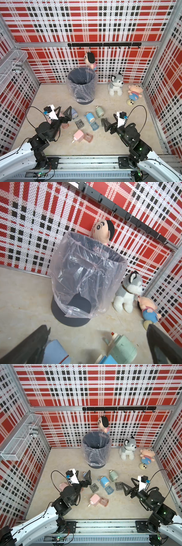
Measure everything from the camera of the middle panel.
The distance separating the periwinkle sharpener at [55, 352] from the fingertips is 20 centimetres.
